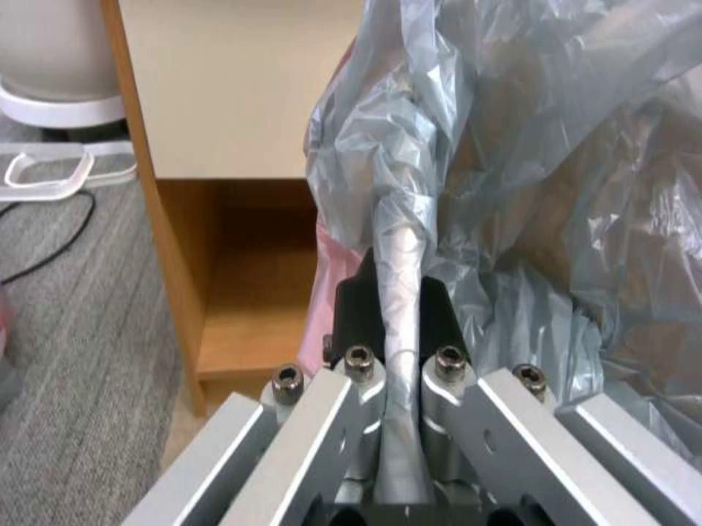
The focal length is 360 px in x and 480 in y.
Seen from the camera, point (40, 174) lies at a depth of 785 millimetres.
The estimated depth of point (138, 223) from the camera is 724 millimetres.
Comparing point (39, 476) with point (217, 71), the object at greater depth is point (39, 476).
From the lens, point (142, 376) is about 508 millimetres away.
